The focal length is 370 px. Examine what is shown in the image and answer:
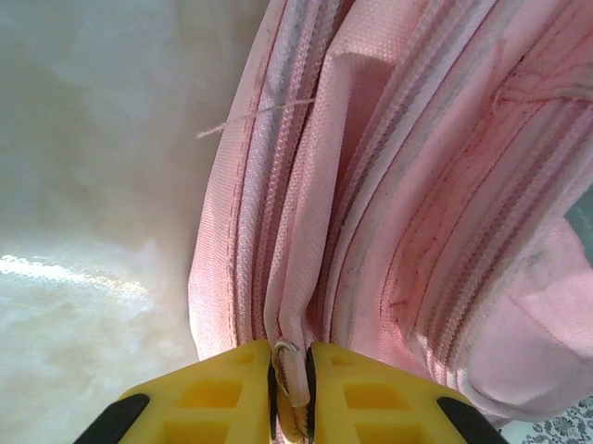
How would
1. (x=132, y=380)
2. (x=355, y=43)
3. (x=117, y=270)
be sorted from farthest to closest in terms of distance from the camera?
(x=132, y=380)
(x=117, y=270)
(x=355, y=43)

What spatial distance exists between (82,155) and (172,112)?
2.8cm

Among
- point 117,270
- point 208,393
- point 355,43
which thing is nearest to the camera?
point 208,393

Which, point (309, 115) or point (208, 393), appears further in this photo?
point (309, 115)

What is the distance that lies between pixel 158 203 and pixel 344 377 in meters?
0.080

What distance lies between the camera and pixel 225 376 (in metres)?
0.072

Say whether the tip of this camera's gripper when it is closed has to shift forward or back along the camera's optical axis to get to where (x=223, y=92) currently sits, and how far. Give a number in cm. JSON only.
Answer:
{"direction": "forward", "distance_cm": 2.3}

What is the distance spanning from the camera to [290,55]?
0.300ft

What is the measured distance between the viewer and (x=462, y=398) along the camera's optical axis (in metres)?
0.064

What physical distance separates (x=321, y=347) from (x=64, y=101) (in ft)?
0.294

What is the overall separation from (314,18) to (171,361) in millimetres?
133

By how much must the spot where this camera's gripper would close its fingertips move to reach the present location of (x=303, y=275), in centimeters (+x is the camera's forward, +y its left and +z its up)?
(-0.3, -0.2, 2.2)

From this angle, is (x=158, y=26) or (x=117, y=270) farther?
(x=117, y=270)

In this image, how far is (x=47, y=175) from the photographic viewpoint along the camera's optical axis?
0.097 m

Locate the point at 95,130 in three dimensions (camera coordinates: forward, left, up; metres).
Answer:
(0.100, 0.054, 0.026)

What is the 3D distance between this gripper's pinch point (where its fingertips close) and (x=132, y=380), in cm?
8.1

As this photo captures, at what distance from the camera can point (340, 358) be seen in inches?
3.15

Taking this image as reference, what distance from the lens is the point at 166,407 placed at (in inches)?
2.40

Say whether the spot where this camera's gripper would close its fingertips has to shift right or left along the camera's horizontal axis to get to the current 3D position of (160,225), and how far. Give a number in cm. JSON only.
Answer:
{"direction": "left", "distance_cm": 4.4}

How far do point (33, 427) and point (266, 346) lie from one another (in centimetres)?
9.9

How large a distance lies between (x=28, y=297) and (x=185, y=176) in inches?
2.31

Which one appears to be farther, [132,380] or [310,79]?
[132,380]

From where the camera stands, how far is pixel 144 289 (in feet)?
0.419

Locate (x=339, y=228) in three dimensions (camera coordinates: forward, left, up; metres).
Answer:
(0.109, -0.015, -0.001)

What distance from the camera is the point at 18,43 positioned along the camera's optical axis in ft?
0.274

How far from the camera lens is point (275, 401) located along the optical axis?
0.258ft

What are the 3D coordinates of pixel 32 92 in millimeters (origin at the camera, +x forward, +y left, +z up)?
(89, 63, 33)
